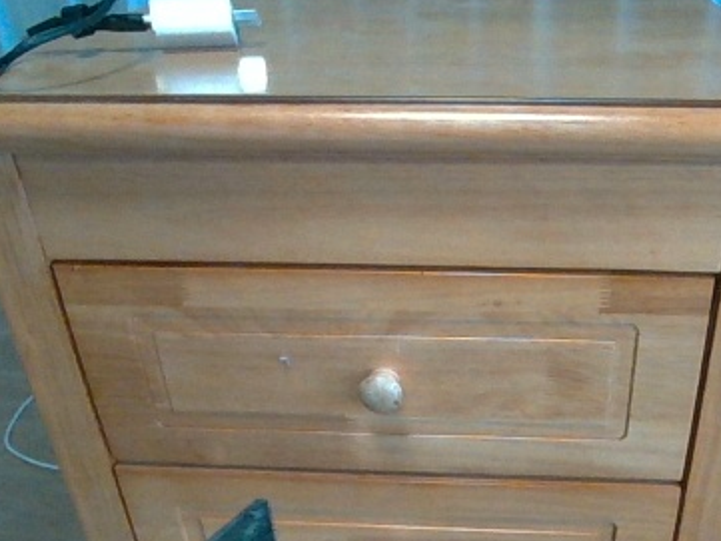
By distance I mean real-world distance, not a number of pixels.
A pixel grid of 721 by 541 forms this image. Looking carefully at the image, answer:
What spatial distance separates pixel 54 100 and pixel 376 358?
21.2 centimetres

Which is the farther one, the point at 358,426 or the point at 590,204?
the point at 358,426

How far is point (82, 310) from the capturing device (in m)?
0.485

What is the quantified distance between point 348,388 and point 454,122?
0.178 m

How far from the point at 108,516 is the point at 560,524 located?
0.308 m

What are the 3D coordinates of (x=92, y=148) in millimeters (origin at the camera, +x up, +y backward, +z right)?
(60, -426, -132)

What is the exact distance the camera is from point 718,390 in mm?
431

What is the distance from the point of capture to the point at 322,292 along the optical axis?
45.1 cm

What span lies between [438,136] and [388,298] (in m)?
0.101

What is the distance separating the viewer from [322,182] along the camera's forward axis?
1.375 ft

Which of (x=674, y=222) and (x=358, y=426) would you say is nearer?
(x=674, y=222)

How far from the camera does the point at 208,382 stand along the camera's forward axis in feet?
1.621

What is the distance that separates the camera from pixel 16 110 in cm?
42.7

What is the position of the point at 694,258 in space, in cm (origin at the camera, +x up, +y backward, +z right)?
(0.7, -39.9, 17.4)

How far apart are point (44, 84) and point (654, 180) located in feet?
1.052

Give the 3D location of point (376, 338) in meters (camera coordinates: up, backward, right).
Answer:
(-0.039, -0.458, 0.010)

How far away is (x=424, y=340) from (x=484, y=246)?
2.72 inches

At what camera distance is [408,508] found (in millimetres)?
515

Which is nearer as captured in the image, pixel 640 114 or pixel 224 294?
pixel 640 114

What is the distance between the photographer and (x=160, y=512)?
0.554 m

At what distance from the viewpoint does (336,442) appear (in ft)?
1.637
